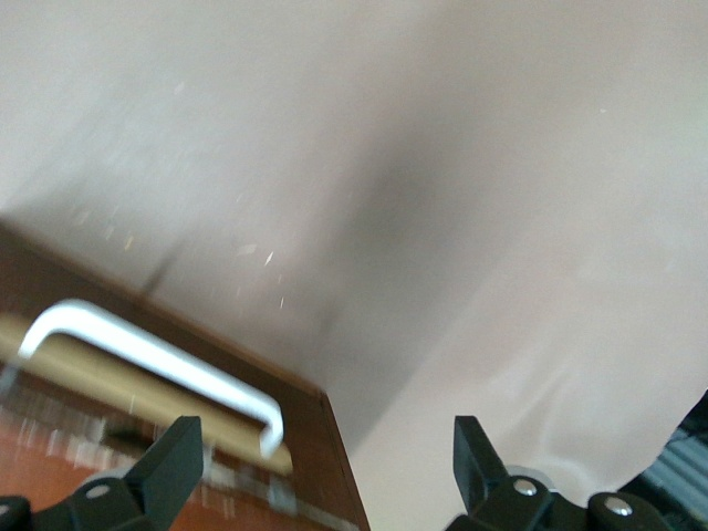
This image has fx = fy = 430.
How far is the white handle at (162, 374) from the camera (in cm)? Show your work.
Physical size ≈ 16.1 cm
Endpoints: (34, 321), (282, 424)
Apparent size = √((282 − 34)² + (424 − 321)²) = 269 px
Depth = focal length × physical size ÷ apparent size = 430 × 16.1 ÷ 269 = 25.7 cm
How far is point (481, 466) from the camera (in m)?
0.117
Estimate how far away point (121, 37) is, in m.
0.344
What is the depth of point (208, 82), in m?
0.367
